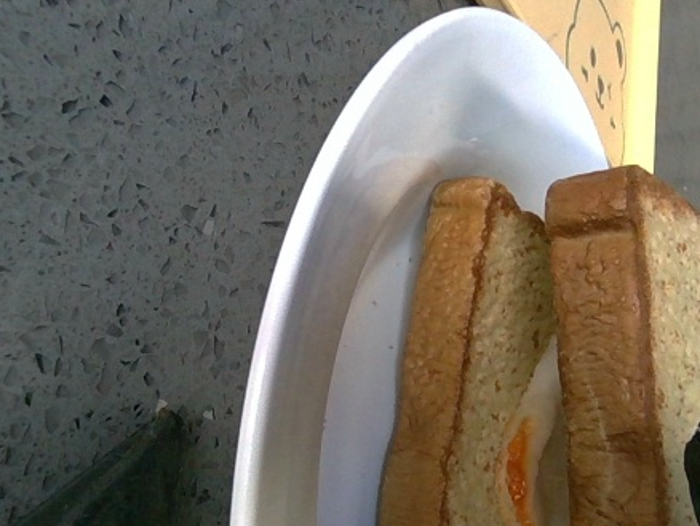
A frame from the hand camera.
In the left-right direction, the egg at pixel x=528, y=472 is displaced from the claw by 3.0 cm to the right.
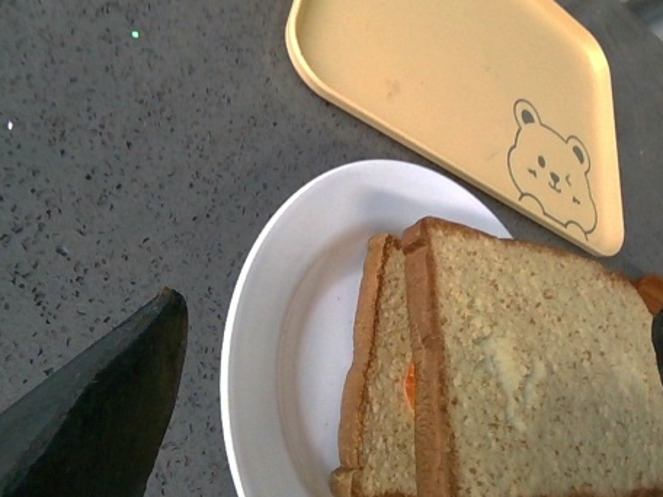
In the left-right direction, the plate at pixel x=292, y=326 is displaced from the claw by 3.9 cm to the left.
